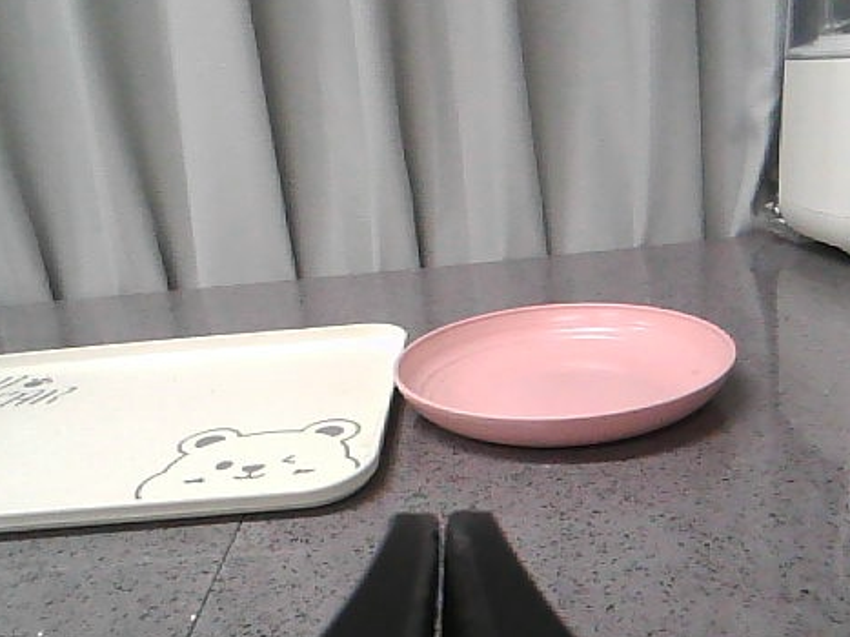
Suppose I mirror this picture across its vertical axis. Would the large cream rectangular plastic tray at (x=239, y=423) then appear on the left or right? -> Right.
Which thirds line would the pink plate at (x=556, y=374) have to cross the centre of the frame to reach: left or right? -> Left.
